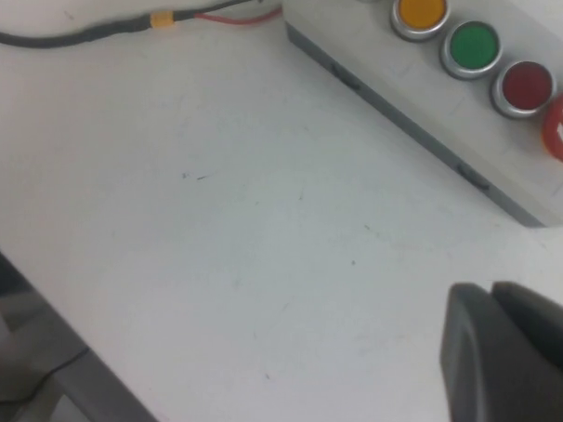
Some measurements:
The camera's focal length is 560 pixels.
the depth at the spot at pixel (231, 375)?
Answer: 14.4 inches
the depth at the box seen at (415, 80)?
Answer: 11.9 inches
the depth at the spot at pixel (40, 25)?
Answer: 15.4 inches
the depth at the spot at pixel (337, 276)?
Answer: 14.3 inches
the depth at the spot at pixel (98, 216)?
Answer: 14.9 inches
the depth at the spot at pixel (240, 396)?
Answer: 14.3 inches
